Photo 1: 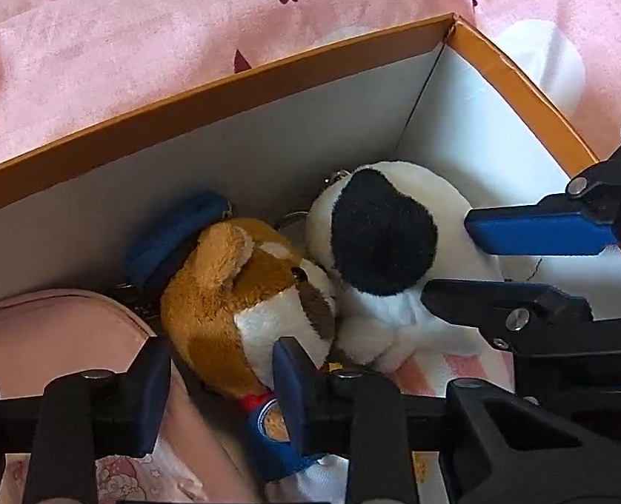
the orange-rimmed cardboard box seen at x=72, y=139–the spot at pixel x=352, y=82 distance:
9.7 cm
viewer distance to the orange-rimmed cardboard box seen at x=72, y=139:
12.8 cm
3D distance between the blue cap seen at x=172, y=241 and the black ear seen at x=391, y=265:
7.1 cm
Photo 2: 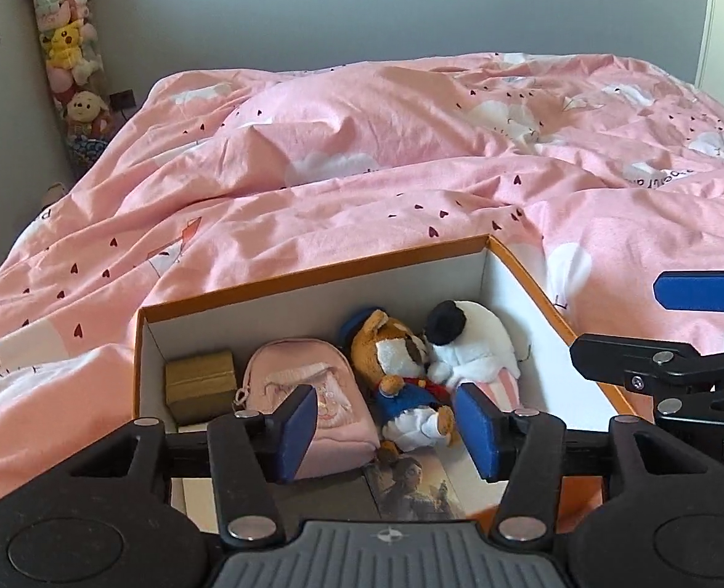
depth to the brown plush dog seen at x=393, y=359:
34.2 cm
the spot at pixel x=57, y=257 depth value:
49.0 cm
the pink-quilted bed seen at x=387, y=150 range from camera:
65.6 cm
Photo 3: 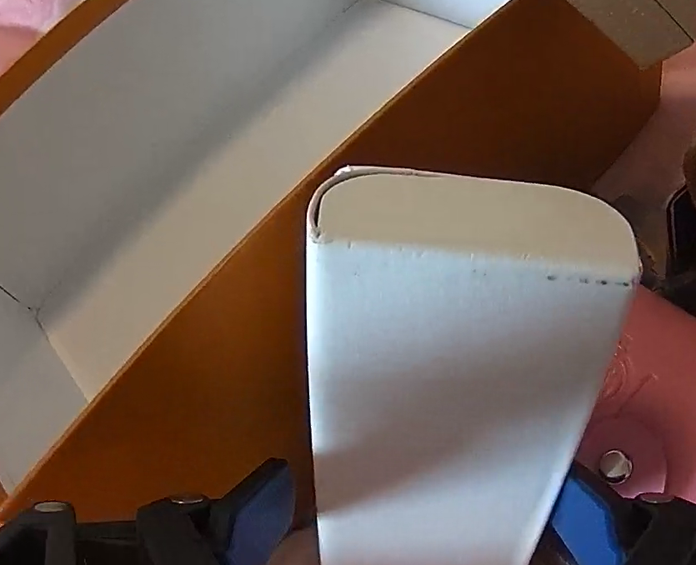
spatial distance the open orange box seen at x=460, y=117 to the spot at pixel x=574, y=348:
8.6 cm
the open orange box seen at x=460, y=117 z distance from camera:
16.3 cm
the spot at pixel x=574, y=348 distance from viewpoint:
9.9 cm
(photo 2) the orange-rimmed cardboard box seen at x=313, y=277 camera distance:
35.3 cm
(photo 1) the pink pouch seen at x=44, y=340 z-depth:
16.1 cm
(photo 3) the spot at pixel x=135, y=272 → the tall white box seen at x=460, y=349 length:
25.3 cm
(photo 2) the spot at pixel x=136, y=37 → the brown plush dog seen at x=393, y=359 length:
202.8 cm
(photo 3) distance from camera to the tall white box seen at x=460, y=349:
10.3 cm
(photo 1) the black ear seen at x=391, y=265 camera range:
17.0 cm
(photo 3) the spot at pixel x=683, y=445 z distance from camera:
14.4 cm
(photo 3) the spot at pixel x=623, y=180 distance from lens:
24.8 cm
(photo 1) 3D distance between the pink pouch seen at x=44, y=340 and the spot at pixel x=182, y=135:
8.0 cm
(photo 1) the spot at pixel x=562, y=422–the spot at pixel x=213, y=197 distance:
13.7 cm
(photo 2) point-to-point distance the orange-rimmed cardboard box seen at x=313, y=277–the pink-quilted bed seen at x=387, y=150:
37.0 cm
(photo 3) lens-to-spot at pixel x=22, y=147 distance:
28.1 cm
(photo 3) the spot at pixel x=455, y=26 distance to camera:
33.9 cm
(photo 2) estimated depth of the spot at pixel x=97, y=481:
6.5 cm
